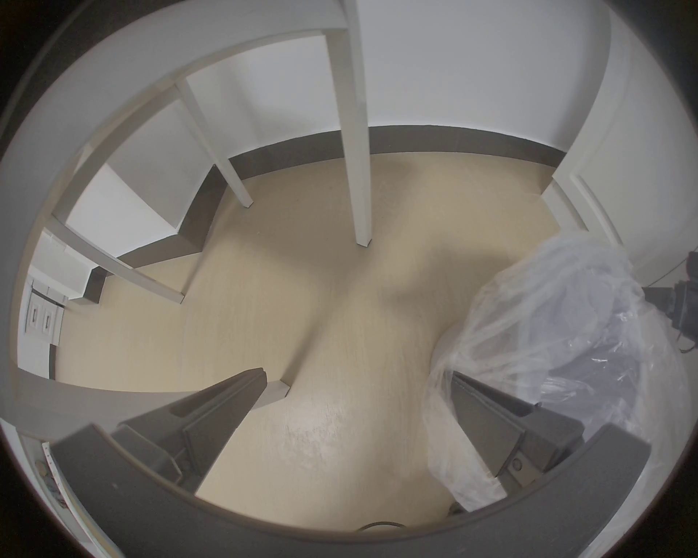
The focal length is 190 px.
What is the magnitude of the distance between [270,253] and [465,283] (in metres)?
0.43

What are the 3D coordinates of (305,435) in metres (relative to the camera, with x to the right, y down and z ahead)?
(-0.075, 0.265, 0.258)

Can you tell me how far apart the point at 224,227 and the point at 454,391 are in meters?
0.61

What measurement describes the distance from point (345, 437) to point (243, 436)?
19.6 cm

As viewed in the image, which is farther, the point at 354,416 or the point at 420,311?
the point at 420,311

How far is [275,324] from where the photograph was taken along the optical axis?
13.73 inches

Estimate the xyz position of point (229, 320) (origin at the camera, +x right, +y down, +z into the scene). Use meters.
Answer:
(-0.260, 0.089, 0.361)

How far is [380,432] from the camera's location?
0.25 metres

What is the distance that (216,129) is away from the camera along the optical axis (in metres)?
0.38

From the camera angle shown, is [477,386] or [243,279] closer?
[477,386]

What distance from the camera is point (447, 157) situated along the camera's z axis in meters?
0.50

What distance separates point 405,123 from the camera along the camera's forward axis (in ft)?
1.44

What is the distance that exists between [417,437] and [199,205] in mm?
750

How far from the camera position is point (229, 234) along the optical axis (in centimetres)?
46.1

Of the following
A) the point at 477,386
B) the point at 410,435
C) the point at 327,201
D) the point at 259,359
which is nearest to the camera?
the point at 477,386

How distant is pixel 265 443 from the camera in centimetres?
25.3

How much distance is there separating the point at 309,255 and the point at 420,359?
301 millimetres

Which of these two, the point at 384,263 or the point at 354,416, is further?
the point at 384,263

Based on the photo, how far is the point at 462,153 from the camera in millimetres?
511

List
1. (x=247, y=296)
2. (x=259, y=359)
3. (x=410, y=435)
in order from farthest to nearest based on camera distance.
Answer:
(x=247, y=296), (x=259, y=359), (x=410, y=435)

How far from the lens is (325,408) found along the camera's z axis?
276 mm

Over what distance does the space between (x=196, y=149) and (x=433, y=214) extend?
703 millimetres

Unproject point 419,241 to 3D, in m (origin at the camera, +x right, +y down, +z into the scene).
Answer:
(0.152, -0.084, 0.390)
